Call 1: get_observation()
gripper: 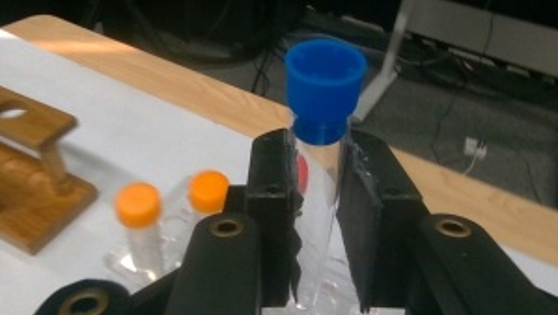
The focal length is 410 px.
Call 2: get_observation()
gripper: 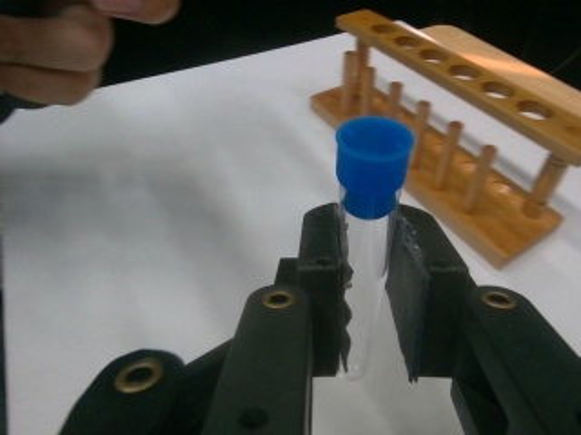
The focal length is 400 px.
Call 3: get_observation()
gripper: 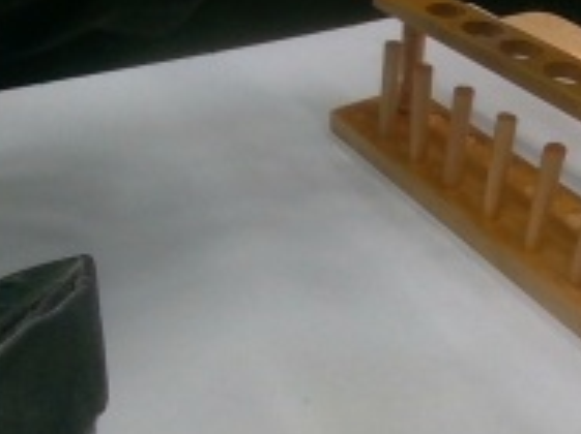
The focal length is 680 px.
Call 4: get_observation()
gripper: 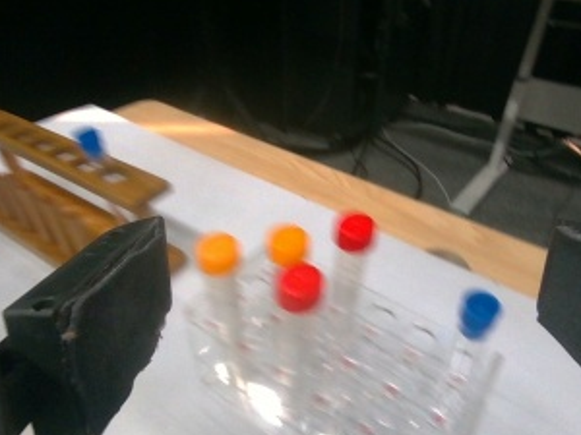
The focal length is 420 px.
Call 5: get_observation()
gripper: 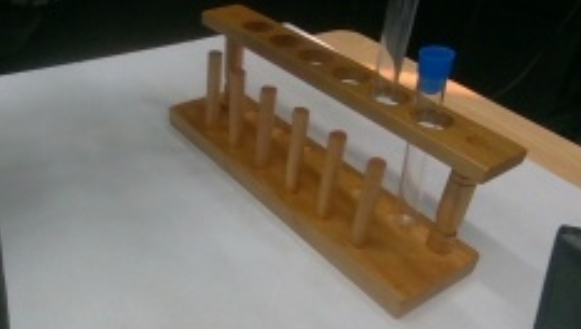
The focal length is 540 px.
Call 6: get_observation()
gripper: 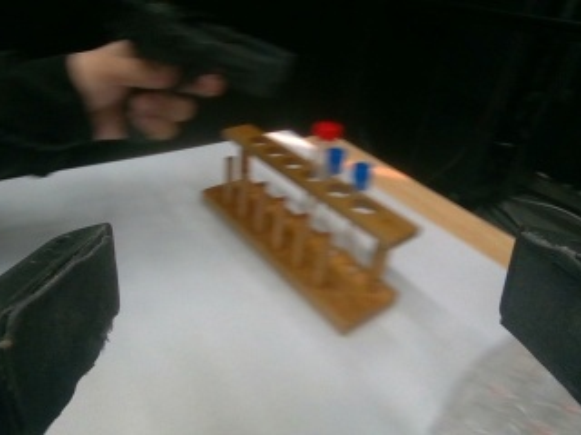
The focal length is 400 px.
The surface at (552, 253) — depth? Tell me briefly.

I'd say 8 cm.

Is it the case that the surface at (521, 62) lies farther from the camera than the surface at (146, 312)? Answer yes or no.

Yes

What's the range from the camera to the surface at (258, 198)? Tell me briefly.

Around 38 cm.

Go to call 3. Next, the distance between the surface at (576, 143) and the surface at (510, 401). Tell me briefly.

My estimate is 22 cm.

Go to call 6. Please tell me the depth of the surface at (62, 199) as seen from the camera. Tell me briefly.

I'd estimate 44 cm.

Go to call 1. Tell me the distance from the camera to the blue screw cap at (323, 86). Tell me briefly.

It's 7 cm away.

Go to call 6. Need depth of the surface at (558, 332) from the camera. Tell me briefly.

8 cm or so.

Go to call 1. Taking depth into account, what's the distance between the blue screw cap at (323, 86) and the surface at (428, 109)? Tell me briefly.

About 168 cm apart.

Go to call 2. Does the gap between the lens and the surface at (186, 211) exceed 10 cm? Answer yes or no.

Yes

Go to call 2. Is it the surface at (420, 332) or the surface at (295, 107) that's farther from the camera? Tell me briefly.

That's the surface at (295, 107).

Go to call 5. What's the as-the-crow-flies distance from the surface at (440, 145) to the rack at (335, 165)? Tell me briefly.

Approximately 6 cm.

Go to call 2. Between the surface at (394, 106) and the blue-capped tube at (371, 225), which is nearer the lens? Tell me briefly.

I'd say the blue-capped tube at (371, 225).

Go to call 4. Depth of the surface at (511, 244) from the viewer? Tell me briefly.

The camera is 41 cm from the surface at (511, 244).

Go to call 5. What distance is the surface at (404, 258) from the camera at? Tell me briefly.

About 31 cm.

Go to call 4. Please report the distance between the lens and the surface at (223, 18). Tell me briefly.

Roughly 152 cm from the viewpoint.

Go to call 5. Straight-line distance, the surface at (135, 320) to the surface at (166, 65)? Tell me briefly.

Roughly 31 cm.

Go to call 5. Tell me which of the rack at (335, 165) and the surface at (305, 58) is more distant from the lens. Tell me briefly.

The surface at (305, 58) is the farther one.

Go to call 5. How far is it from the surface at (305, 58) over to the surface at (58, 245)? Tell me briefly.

The distance is about 20 cm.

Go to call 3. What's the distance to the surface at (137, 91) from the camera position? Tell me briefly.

49 cm or so.

